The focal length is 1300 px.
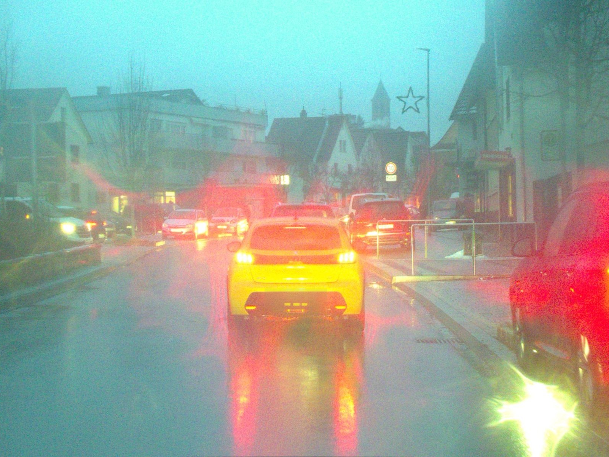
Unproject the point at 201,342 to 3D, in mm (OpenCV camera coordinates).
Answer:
(-1197, 1320, 15236)

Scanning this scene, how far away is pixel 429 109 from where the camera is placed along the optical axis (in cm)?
5967

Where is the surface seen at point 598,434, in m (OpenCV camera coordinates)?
(2.01, 1.40, 8.95)

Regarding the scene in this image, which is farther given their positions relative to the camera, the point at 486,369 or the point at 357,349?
the point at 357,349

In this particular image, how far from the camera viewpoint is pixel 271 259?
1553 centimetres

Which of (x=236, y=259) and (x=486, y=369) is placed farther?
(x=236, y=259)

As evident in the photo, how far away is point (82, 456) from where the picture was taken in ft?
26.1

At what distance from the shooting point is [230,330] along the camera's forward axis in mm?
15426

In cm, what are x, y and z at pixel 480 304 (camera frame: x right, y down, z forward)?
(273, 117, 2026)

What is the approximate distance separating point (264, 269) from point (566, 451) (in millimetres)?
7446

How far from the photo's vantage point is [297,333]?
15343 mm

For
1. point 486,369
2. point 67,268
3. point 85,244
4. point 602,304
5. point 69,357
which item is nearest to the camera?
point 602,304

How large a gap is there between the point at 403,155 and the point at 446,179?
103 inches

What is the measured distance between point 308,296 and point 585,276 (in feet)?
21.1

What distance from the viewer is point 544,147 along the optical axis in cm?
3882

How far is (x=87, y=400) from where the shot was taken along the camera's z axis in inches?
399

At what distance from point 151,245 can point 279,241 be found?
1523 inches

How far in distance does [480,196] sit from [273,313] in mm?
53648

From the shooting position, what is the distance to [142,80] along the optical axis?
54.6 m

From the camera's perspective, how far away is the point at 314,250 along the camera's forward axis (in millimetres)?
15414

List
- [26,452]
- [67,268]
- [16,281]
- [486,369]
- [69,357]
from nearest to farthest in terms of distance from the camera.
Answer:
[26,452] < [486,369] < [69,357] < [16,281] < [67,268]

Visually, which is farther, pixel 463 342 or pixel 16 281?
pixel 16 281

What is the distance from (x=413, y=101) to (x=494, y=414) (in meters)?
50.5
